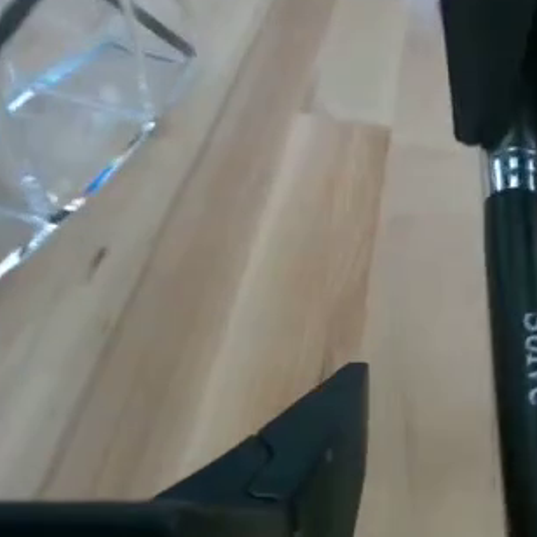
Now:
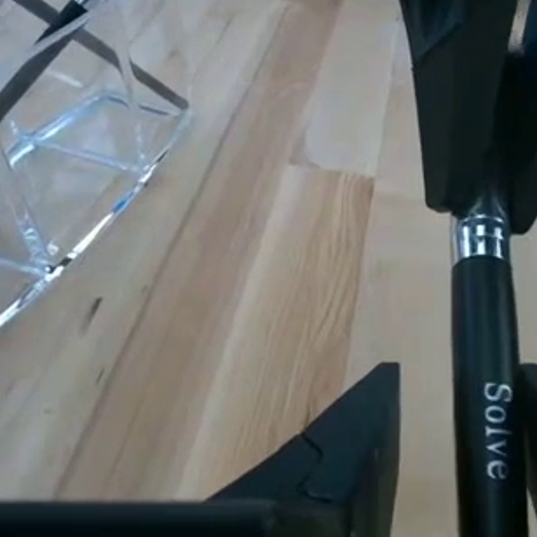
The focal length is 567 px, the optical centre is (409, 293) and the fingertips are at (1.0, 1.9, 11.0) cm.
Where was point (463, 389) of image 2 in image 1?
[500, 319]
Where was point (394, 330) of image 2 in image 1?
[414, 283]
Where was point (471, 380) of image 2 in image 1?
[508, 311]
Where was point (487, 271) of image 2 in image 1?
[521, 204]
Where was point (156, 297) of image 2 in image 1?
[162, 247]
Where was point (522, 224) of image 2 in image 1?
out of view
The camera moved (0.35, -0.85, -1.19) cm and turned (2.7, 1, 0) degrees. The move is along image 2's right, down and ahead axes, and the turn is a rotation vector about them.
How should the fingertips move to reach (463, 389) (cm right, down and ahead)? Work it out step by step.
Same point in image 1: (500, 319)
Lens distortion: small
Without the rotation = (500, 319) rotated by (-2.7, -1, 0) degrees = (490, 346)
Disparity in y = 346 - 389 = -43 px
Pixels from centre = 346 - 293 = 53 px
Depth = (focal length × move down - pixels from centre × move ahead) / disparity = (567 × (-0.85) - 53 × (-1.19)) / (-43) = (-481.95 - (-63.07)) / (-43) = -418.88 / (-43) = 9.7 cm
Right of the camera = (x - centre x) × depth / focal length = (463 - 409) × 9.7 / 567 = 0.9 cm
Down from the camera = (y - centre y) × depth / focal length = (389 - 293) × 9.7 / 567 = 1.6 cm
Offset = (right, down, depth) - fingertips = (0.9, 1.6, 9.7) - (1.0, 1.9, 11.0) = (-0.1, -0.3, -1.3) cm
Between the fingers? yes
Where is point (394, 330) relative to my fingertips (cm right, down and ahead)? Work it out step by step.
Same point in image 1: (414, 283)
Lens distortion: small
Without the rotation = (414, 283) rotated by (-2.7, -1, 0) degrees = (404, 310)
Disparity in y = 310 - 330 = -20 px
Pixels from centre = 310 - 293 = 17 px
Depth = (focal length × move down - pixels from centre × move ahead) / disparity = (567 × (-0.85) - 17 × (-1.19)) / (-20) = (-481.95 - (-20.23)) / (-20) = -461.72 / (-20) = 23.1 cm
Right of the camera = (x - centre x) × depth / focal length = (394 - 409) × 23.1 / 567 = -0.6 cm
Down from the camera = (y - centre y) × depth / focal length = (330 - 293) × 23.1 / 567 = 1.5 cm
Offset = (right, down, depth) - fingertips = (-0.6, 1.5, 23.1) - (1.0, 1.9, 11.0) = (-1.6, -0.4, 12.1) cm
Between the fingers? no
